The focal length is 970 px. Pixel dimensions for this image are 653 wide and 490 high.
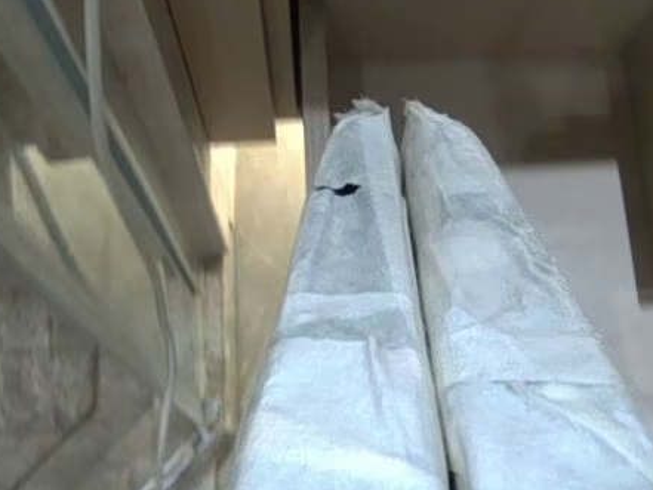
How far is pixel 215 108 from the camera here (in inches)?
30.14

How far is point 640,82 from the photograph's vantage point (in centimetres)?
75.1

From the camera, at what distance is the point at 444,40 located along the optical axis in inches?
29.86

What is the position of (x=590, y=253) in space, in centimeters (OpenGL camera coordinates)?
(20.1, -0.8, -74.8)

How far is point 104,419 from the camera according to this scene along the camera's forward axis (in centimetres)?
93.8

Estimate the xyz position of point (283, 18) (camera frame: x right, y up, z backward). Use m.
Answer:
(-0.033, 0.159, -0.670)

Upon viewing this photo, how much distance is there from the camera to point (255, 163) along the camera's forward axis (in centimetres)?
105.3

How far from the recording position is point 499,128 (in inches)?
30.55

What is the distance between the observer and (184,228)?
0.86 m

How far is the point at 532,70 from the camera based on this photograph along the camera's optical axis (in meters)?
0.79

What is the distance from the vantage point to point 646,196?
0.76 metres
